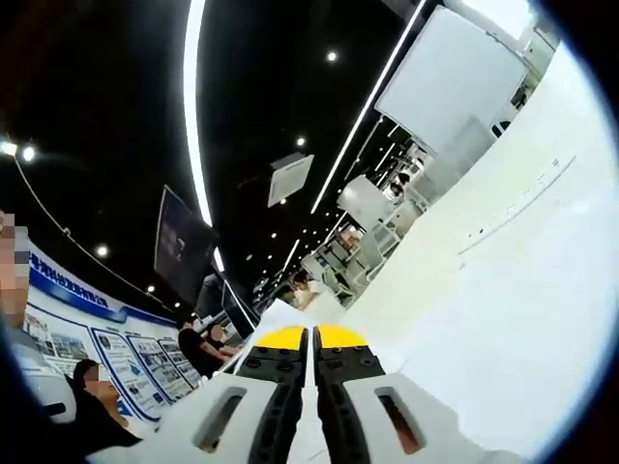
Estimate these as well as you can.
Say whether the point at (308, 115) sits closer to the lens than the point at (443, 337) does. No.
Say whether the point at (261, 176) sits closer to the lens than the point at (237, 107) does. No.
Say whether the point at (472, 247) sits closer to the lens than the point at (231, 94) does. Yes.
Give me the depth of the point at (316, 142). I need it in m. 3.65 meters.
